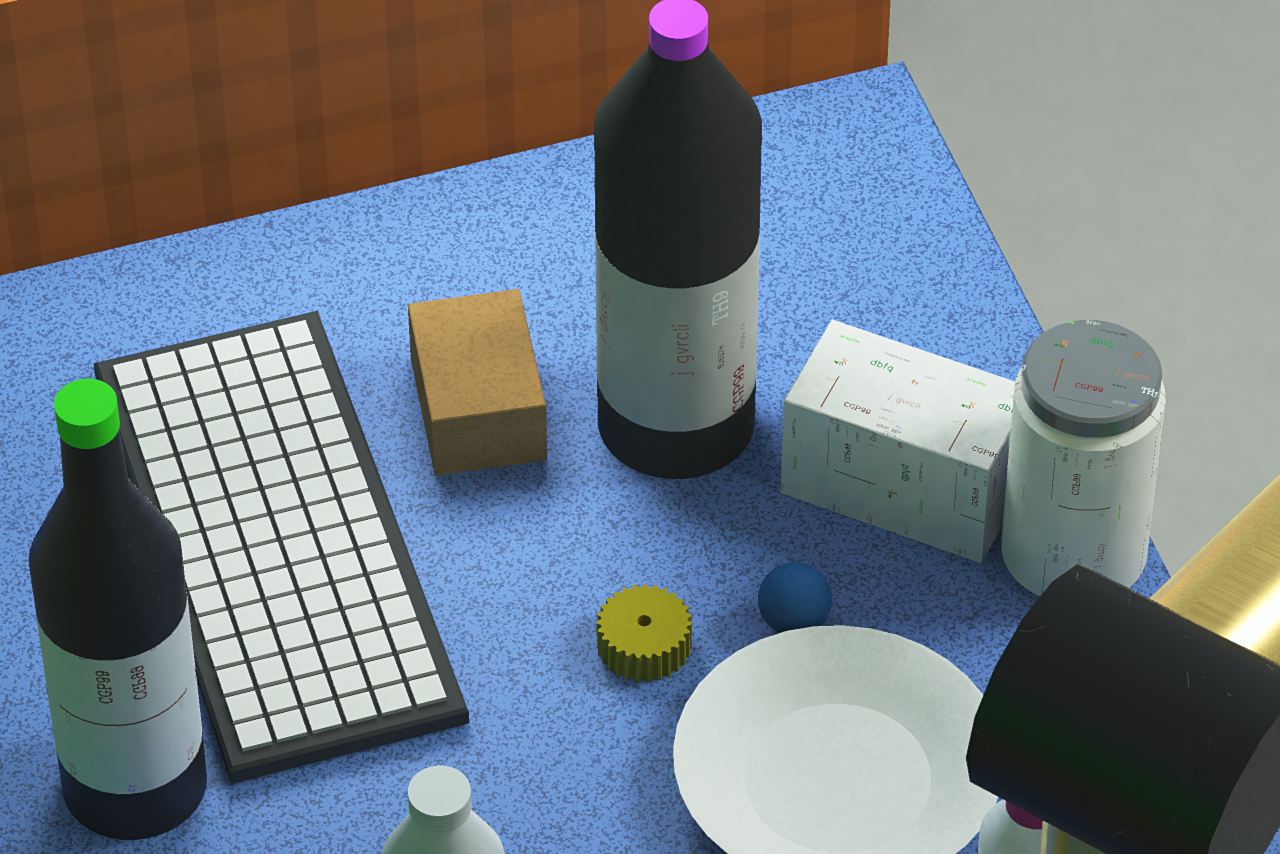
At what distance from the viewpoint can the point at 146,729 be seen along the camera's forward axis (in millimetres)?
2513

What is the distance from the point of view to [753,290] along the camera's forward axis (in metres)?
2.666

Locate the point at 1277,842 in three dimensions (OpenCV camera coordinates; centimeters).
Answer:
(33.1, 21.6, 257.7)

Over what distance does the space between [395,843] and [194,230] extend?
57.9 cm

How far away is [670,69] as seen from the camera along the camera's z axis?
254.1cm

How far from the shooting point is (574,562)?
8.863ft

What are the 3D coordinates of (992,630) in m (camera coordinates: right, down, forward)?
(0.189, 0.109, 2.670)

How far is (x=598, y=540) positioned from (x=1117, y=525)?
0.943 ft

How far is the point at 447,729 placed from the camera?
2626 mm

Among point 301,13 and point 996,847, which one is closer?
point 996,847

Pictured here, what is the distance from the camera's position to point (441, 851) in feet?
7.809

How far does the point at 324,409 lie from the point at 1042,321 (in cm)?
123.8

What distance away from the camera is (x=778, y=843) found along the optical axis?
2.568 m

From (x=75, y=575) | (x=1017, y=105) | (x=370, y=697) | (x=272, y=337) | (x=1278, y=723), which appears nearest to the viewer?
(x=1278, y=723)

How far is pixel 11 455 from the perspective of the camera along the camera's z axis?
9.030 feet

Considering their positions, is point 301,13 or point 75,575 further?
point 301,13

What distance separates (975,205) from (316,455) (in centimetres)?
42.5
